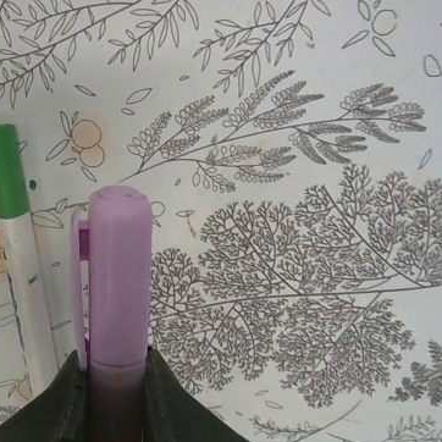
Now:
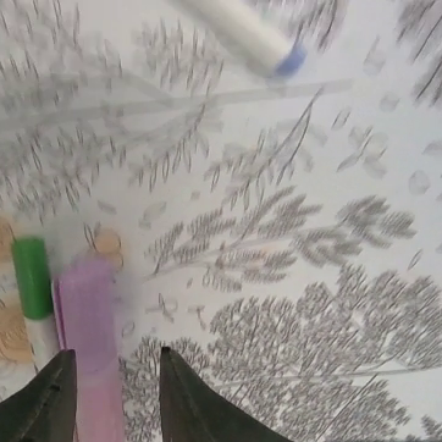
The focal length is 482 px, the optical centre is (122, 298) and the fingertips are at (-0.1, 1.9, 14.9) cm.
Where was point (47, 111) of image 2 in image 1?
out of view
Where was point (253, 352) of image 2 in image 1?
[247, 265]
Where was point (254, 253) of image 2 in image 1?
[249, 148]
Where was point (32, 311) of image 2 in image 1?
[3, 209]
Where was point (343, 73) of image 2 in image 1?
out of view
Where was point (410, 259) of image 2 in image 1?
[420, 158]
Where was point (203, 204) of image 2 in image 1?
[192, 89]
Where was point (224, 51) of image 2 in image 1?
out of view
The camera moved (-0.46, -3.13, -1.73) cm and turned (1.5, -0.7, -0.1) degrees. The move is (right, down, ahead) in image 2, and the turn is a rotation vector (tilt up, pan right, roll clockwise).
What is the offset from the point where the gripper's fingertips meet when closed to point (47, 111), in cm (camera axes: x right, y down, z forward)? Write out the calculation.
In image 1: out of view, so can't triangulate
Estimated depth: about 16.5 cm
Right of the camera = (x - centre x) * depth / focal length = (47 - 122) * 16.5 / 482 = -2.6 cm
Down from the camera = (y - centre y) * depth / focal length = (111 - 298) * 16.5 / 482 = -6.4 cm
Offset = (right, down, depth) - fingertips = (-2.6, -6.4, 16.5) - (-0.1, 1.9, 14.9) = (-2.5, -8.3, 1.6) cm
Between the fingers? no
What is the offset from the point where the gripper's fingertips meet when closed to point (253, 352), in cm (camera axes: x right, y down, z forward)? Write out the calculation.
In image 1: (247, 265)
Lens distortion: small
With the camera's turn undone = (247, 265) rotated by (-1.5, 0.7, 0.1) degrees = (253, 278)
Shift in y = 278 - 352 = -74 px
Pixels from centre = 278 - 298 = -20 px
Depth = (focal length * move down - pixels from centre * move ahead) / shift = (482 * (-3.13) - (-20) * (-1.73)) / (-74) = (-1508.66 - 34.6) / (-74) = -1543.26 / (-74) = 20.9 cm
Right of the camera = (x - centre x) * depth / focal length = (253 - 122) * 20.9 / 482 = 5.7 cm
Down from the camera = (y - centre y) * depth / focal length = (352 - 298) * 20.9 / 482 = 2.3 cm
Offset = (right, down, depth) - fingertips = (5.7, 2.3, 20.9) - (-0.1, 1.9, 14.9) = (5.8, 0.4, 6.0) cm
Between the fingers? no
